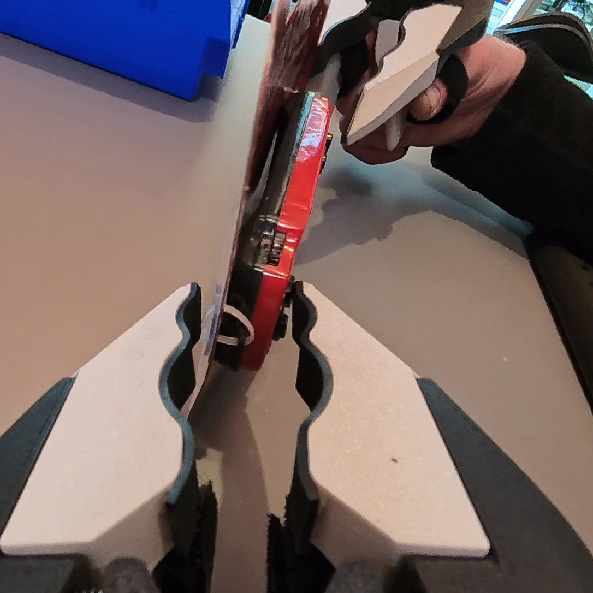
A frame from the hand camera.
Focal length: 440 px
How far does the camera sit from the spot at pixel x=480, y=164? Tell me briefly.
Around 37.4cm.

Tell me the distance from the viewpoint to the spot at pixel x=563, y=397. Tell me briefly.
Looks like 29.2cm.

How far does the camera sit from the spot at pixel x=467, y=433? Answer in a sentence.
The camera is 8.2cm from the spot at pixel x=467, y=433.

